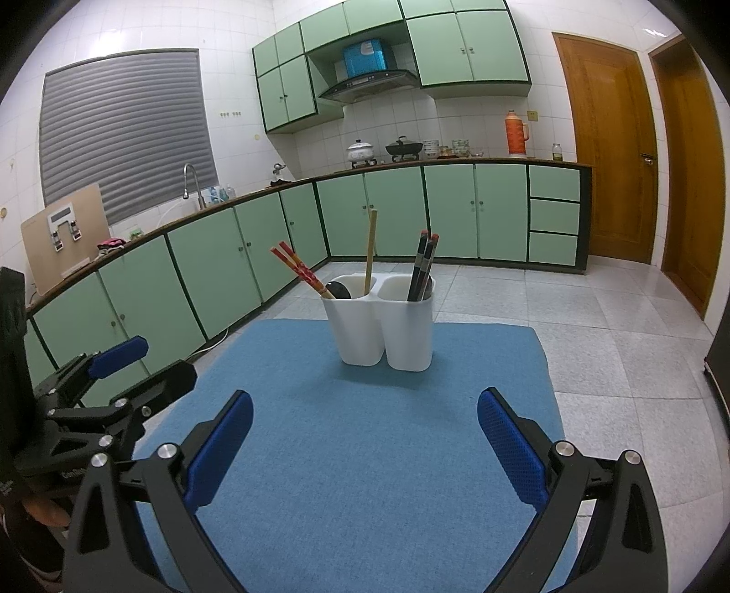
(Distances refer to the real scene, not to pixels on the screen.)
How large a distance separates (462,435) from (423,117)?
2.471 m

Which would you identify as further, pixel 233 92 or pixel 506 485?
pixel 233 92

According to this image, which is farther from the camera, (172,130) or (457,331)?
(172,130)

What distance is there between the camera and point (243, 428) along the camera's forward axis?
0.096m

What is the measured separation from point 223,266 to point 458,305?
138.8 centimetres

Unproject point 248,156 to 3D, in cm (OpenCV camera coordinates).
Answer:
(-105.0, -138.7, 209.6)

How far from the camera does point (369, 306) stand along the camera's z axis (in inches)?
13.98

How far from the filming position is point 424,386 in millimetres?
362

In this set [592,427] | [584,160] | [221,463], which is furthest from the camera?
[584,160]

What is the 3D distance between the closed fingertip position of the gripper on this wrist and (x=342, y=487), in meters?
0.190

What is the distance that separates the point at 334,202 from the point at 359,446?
85.61 inches

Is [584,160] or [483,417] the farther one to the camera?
[584,160]

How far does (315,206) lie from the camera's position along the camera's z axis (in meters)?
2.235

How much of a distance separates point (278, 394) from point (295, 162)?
2.871 m

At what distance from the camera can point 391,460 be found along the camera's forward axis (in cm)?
27.0

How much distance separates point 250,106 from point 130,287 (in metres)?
2.022

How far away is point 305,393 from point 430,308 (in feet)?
0.692

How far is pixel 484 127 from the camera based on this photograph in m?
1.768

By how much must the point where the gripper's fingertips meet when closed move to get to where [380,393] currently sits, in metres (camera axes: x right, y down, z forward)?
(0.019, 0.076, 0.234)

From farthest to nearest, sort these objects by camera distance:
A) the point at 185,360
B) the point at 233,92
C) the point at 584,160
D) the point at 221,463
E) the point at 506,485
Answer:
the point at 233,92 → the point at 584,160 → the point at 185,360 → the point at 506,485 → the point at 221,463

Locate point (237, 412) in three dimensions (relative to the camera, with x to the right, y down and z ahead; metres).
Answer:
(-0.048, 0.039, 0.093)

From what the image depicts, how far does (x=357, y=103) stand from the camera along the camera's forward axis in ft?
6.883

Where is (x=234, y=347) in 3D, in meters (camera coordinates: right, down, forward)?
(-0.265, 0.077, 0.523)

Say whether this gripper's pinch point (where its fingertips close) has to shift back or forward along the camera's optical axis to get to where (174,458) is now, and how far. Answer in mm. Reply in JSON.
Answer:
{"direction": "back", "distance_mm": 71}

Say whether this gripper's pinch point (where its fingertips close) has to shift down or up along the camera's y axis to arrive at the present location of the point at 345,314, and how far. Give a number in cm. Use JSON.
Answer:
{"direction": "up", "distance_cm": 3.1}

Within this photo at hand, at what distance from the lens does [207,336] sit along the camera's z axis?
1479mm

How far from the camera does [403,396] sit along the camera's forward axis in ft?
1.156
